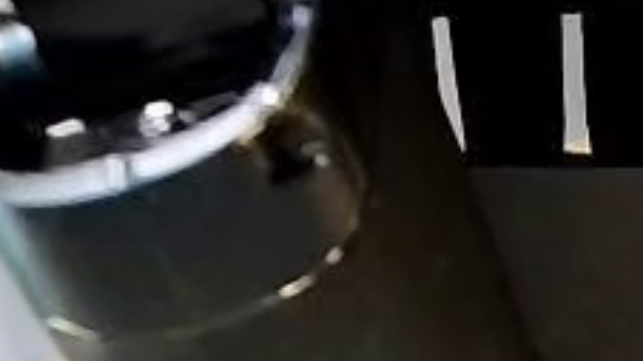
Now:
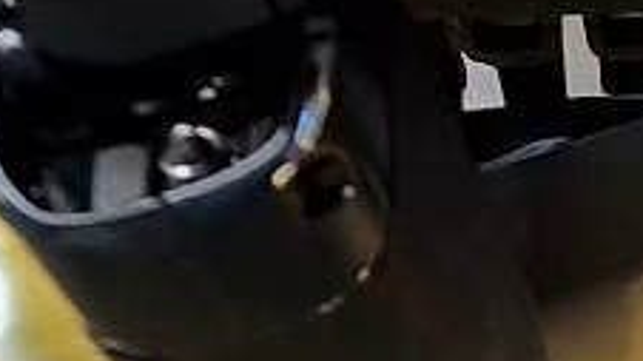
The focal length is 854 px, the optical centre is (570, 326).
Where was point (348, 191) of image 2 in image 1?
on the gripper
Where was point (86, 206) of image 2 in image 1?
on the gripper
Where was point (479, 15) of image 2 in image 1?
on the gripper
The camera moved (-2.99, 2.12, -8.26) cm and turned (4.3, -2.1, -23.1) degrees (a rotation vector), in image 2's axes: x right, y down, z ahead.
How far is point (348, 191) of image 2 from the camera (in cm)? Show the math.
Match in image 1: it moves with the camera, so can't triangulate
Depth ≈ 5.7 cm
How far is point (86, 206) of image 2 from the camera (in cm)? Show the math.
Match in image 1: it moves with the camera, so can't triangulate
Depth ≈ 5.7 cm
